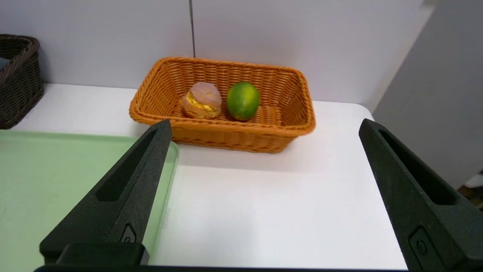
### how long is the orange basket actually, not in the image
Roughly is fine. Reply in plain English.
At full length, the orange basket measures close to 29cm.

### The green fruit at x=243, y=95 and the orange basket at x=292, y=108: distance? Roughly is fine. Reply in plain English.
The actual distance between the green fruit at x=243, y=95 and the orange basket at x=292, y=108 is close to 10cm.

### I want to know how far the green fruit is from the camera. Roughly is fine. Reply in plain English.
From the viewpoint of this photo, the green fruit is 44cm away.

